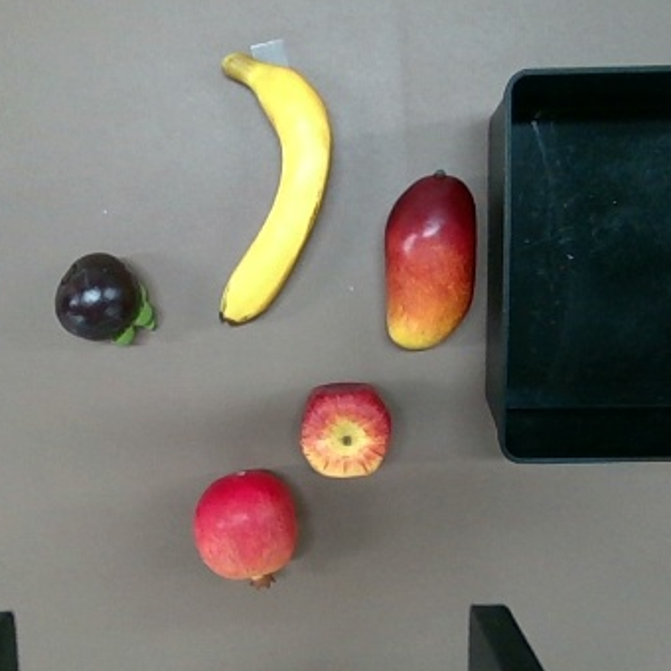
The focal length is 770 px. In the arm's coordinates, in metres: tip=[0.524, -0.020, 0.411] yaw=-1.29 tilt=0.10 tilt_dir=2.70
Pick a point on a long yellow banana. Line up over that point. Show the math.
Long yellow banana: at (293, 105)
Going straight down, the gripper lands at: (320, 327)
Error right in the picture ≈ -0.015 m
Error up in the picture ≈ 0.158 m
Picture right, in the arm's axes = (cos(yaw), sin(yaw)) = (cos(-1.29), sin(-1.29)) = (0.277, -0.961)
Picture up, in the arm's axes = (-sin(yaw), cos(yaw)) = (0.961, 0.277)
Move = error right · picture right + error up · picture up = -0.015 · (0.277, -0.961) + 0.158 · (0.961, 0.277) = (0.148, 0.058) m
Target = tip + move = (0.524, -0.020) + (0.148, 0.058) = (0.672, 0.038) m
Length of the move = √(0.148² + 0.058²) = 0.159 m
Already lined up (within 0.02 m)? 0.159 ≥ 0.02, so no
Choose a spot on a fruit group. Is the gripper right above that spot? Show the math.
Fruit group: at (433, 233)
Going straight down, the gripper lands at: (320, 327)
Error right in the picture ≈ 0.078 m
Error up in the picture ≈ 0.070 m
Picture right, in the arm's axes = (cos(yaw), sin(yaw)) = (cos(-1.29), sin(-1.29)) = (0.277, -0.961)
Picture up, in the arm's axes = (-sin(yaw), cos(yaw)) = (0.961, 0.277)
Move = error right · picture right + error up · picture up = 0.078 · (0.277, -0.961) + 0.070 · (0.961, 0.277) = (0.089, -0.056) m
Target = tip + move = (0.524, -0.020) + (0.089, -0.056) = (0.613, -0.076) m
Length of the move = √(0.089² + (-0.056)²) = 0.105 m
Lined up (within 0.02 m)? 0.105 ≥ 0.02, so no
